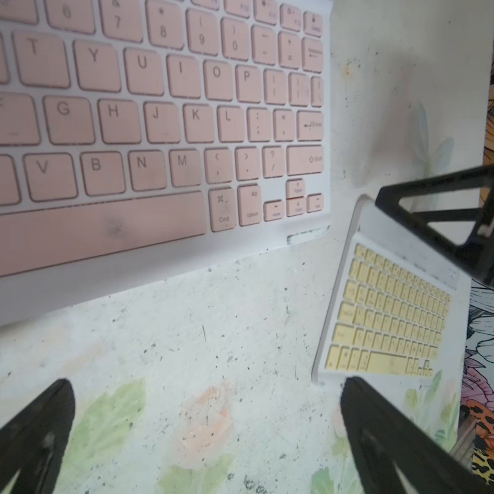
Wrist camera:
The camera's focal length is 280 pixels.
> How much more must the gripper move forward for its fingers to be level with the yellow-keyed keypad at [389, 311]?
156 millimetres
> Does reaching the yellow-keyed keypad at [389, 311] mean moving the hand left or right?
right
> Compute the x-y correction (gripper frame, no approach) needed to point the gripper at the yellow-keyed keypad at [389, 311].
right 180 millimetres and down 100 millimetres
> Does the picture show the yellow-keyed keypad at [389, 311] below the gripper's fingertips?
no
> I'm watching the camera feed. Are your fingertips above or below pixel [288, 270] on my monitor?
below
